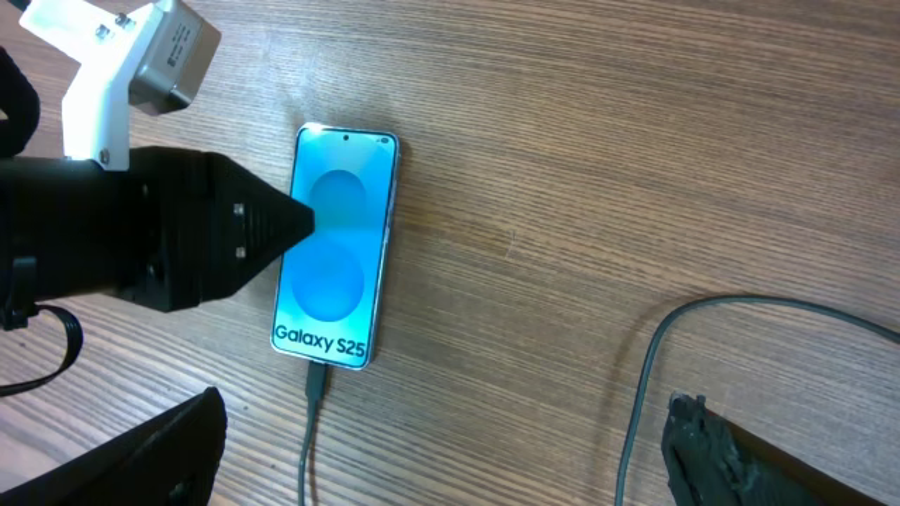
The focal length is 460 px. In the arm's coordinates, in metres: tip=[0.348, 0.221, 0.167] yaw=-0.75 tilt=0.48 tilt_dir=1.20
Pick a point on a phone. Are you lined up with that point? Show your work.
Phone: at (345, 159)
Going straight down, the gripper lands at: (504, 315)
Offset right in the picture ≈ -0.096 m
Offset up in the picture ≈ 0.093 m
Picture right, in the arm's axes = (cos(yaw), sin(yaw)) = (cos(-0.75), sin(-0.75)) = (0.732, -0.682)
Picture up, in the arm's axes = (-sin(yaw), cos(yaw)) = (0.682, 0.732)
Move = offset right · picture right + offset up · picture up = -0.096 · (0.732, -0.682) + 0.093 · (0.682, 0.732) = (-0.007, 0.134) m
Target = tip + move = (0.348, 0.221) + (-0.007, 0.134) = (0.341, 0.355) m
Distance to move = √((-0.007)² + 0.134²) = 0.134 m
Lined up (within 0.02 m)? 0.134 ≥ 0.02, so no
